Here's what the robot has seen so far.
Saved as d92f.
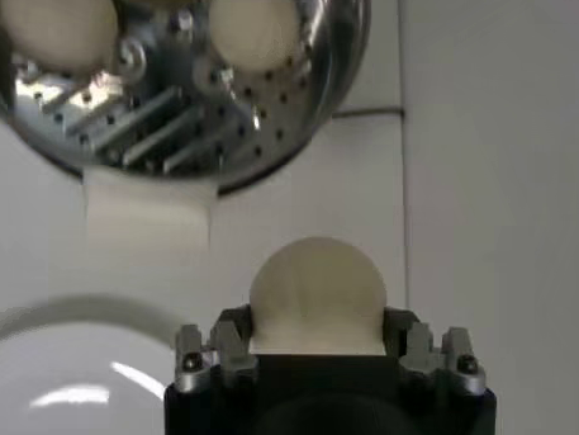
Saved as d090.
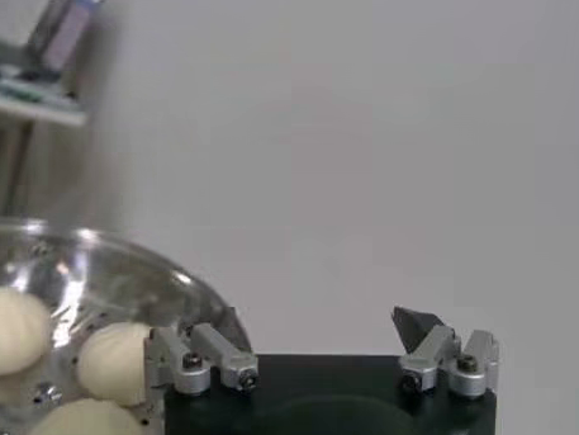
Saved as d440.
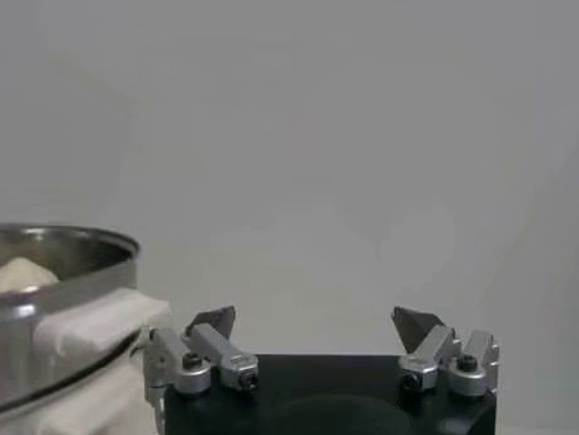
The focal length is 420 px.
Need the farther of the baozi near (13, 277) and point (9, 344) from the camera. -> baozi near (13, 277)
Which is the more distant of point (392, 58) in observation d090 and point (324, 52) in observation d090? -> point (324, 52) in observation d090
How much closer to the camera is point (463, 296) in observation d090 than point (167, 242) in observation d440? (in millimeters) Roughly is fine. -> 227
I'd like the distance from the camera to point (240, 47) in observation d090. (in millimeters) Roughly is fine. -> 701
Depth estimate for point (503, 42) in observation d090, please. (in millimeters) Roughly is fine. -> 400
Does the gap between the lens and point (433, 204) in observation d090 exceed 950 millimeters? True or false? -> False.
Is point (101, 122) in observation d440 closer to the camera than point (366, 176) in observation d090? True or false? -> False.
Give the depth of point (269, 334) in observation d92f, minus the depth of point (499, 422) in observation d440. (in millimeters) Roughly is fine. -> -297
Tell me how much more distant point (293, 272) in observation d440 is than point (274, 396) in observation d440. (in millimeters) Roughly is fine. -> 440
